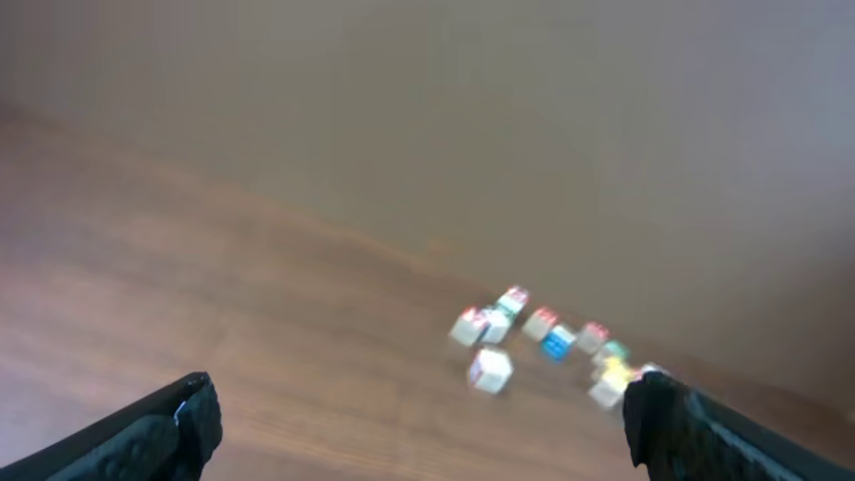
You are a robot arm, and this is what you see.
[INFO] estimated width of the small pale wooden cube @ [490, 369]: 4 centimeters
